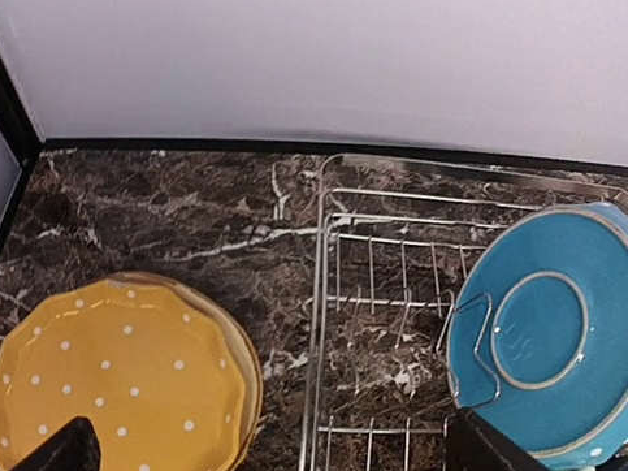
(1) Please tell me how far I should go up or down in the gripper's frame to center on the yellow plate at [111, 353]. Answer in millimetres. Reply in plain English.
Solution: Move 145 mm down.
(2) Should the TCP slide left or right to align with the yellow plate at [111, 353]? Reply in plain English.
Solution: I'm going with left.
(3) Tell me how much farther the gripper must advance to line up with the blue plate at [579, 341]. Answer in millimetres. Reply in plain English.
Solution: Around 104 mm to go.
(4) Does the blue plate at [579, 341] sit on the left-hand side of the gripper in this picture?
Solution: No
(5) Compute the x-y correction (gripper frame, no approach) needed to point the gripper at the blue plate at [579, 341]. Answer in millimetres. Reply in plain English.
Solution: It's 190 mm right and 77 mm down in the gripper's frame.
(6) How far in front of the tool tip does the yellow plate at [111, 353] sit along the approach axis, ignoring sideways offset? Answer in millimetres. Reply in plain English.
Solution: Around 181 mm to go.
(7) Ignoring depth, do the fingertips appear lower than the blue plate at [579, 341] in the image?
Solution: Yes.
